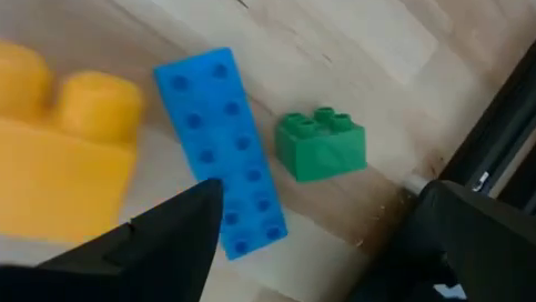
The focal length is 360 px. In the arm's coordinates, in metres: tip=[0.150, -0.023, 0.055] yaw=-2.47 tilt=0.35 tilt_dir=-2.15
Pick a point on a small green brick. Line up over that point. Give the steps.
Small green brick: at (320, 140)
Going straight down, the gripper lands at: (283, 150)
Gap right in the picture ≈ 0.014 m
Gap up in the picture ≈ 0.004 m
Picture right, in the arm's axes = (cos(yaw), sin(yaw)) = (cos(-2.47), sin(-2.47)) = (-0.783, -0.622)
Picture up, in the arm's axes = (-sin(yaw), cos(yaw)) = (0.622, -0.783)
Move = gap right × picture right + gap up × picture up = 0.014 × (-0.783, -0.622) + 0.004 × (0.622, -0.783) = (-0.008, -0.012) m
Target = tip + move = (0.150, -0.023) + (-0.008, -0.012) = (0.142, -0.035) m
Length of the move = √((-0.008)² + (-0.012)²) = 0.014 m
Lined up before moving (within 0.02 m)? 0.014 < 0.02, so yes
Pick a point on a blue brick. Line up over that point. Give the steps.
Blue brick: at (199, 81)
Going straight down, the gripper lands at: (283, 150)
Gap right in the picture ≈ -0.033 m
Gap up in the picture ≈ 0.029 m
Picture right, in the arm's axes = (cos(yaw), sin(yaw)) = (cos(-2.47), sin(-2.47)) = (-0.783, -0.622)
Picture up, in the arm's axes = (-sin(yaw), cos(yaw)) = (0.622, -0.783)
Move = gap right × picture right + gap up × picture up = -0.033 × (-0.783, -0.622) + 0.029 × (0.622, -0.783) = (0.044, -0.002) m
Target = tip + move = (0.150, -0.023) + (0.044, -0.002) = (0.194, -0.025) m
Length of the move = √(0.044² + (-0.002)²) = 0.044 m
Lined up before moving (within 0.02 m)? 0.044 ≥ 0.02, so no
